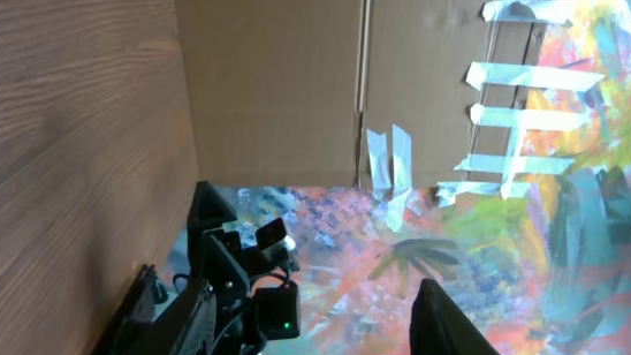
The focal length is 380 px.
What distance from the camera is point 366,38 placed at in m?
0.903

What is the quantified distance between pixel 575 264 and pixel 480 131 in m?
0.756

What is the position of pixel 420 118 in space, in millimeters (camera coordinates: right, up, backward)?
(280, 159, -1009)

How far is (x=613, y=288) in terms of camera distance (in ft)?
4.822

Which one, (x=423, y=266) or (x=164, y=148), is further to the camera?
(x=423, y=266)

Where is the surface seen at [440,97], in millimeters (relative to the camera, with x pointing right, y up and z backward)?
(326, 210, -992)

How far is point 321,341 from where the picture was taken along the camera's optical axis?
4.754 ft

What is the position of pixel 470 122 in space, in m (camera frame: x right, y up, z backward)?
(0.419, 0.149, -1.031)

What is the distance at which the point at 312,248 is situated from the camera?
1274 mm

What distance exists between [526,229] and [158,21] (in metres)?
1.291

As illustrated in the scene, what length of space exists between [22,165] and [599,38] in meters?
1.362

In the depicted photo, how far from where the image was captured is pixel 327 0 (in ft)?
2.808

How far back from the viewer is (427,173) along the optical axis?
42.69 inches

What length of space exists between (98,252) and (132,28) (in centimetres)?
37.2

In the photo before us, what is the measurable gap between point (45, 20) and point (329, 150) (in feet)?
2.349

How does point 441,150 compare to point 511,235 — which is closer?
point 441,150

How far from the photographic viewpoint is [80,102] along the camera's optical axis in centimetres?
46.8

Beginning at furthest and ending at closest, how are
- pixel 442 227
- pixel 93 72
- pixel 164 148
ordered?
1. pixel 442 227
2. pixel 164 148
3. pixel 93 72

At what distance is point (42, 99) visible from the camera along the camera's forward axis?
15.70 inches

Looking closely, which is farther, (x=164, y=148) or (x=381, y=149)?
(x=381, y=149)

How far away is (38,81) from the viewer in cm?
39.3

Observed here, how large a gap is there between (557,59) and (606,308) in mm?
1043

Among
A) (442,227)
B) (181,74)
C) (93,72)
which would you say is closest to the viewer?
(93,72)
